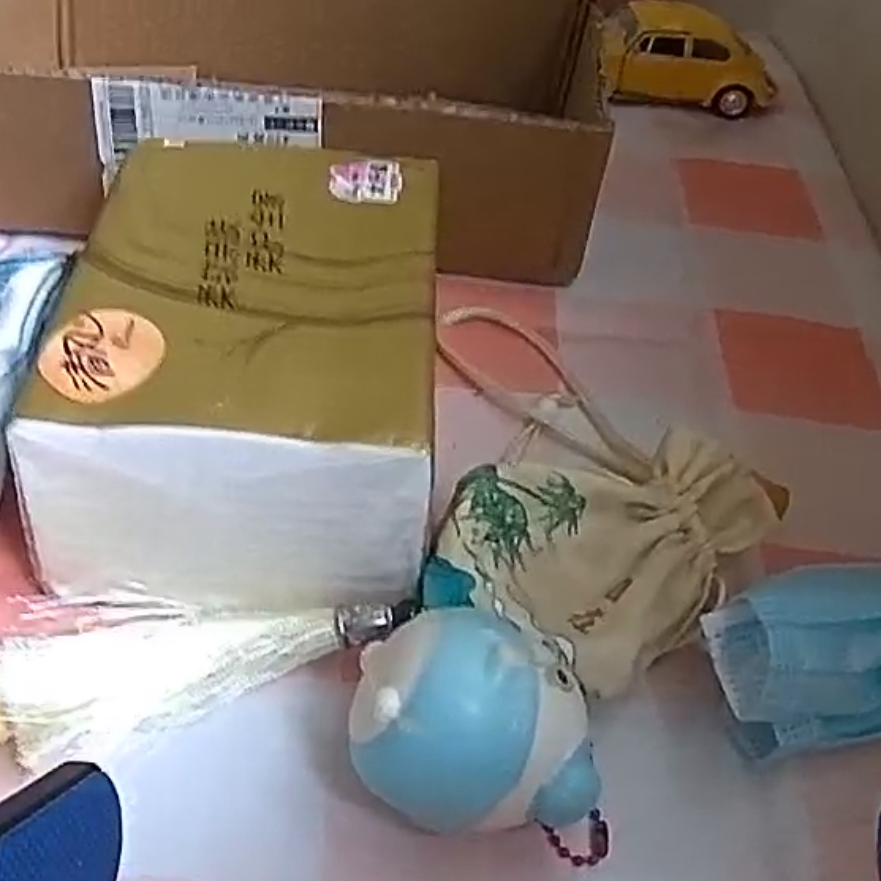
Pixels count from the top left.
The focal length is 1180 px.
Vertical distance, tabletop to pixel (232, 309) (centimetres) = 6
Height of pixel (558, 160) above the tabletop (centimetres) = 5
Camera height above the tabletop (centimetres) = 23
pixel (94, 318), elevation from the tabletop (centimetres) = 6
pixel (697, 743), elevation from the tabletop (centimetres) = 0
